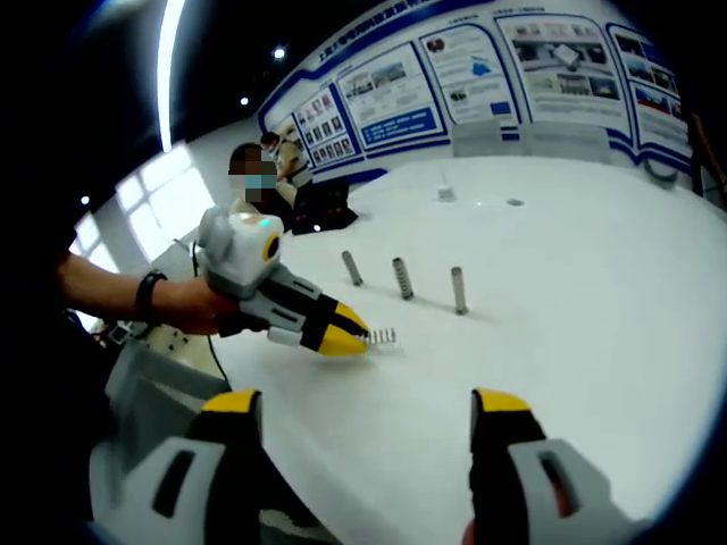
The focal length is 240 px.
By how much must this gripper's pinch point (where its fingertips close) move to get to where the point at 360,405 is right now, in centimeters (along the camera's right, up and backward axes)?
(-1.0, -5.6, -7.9)

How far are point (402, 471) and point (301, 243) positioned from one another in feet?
1.98

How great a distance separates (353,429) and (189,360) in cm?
239.6

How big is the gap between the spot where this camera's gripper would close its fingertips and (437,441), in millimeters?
87

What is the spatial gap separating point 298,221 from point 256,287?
55.3 centimetres

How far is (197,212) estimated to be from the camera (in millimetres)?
3314

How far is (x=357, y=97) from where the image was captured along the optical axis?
2175 mm

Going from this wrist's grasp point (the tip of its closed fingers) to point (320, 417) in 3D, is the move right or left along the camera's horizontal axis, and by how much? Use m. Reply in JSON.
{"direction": "left", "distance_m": 0.050}

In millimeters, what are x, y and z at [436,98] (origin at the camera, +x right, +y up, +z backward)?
(651, 1719, -1682)

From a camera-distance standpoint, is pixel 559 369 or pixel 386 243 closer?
pixel 559 369

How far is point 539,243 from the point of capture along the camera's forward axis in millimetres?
297

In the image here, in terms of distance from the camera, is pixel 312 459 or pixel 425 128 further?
pixel 425 128

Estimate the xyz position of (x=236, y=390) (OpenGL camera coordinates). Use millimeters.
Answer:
(-178, -148, -266)

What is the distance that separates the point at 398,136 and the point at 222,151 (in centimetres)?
332.7

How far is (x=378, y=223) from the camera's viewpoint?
1.860 feet

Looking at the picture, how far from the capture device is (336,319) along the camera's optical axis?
246 mm

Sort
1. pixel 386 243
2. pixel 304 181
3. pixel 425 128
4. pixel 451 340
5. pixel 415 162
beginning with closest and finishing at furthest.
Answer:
pixel 451 340
pixel 386 243
pixel 415 162
pixel 425 128
pixel 304 181

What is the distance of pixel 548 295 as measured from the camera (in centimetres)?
22.0

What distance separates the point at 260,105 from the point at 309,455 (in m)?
5.07

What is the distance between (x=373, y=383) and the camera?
8.72 inches

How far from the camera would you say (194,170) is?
3.09 meters

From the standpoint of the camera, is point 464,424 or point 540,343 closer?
point 464,424

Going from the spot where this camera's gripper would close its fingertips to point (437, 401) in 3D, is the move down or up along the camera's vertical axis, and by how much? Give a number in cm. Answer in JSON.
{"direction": "down", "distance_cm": 4.3}

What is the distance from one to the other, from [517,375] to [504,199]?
17.19 inches

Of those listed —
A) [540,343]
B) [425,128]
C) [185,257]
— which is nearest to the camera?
[540,343]

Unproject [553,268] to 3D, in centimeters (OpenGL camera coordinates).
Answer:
(24.9, 1.7, -24.7)

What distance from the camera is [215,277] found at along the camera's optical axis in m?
0.19
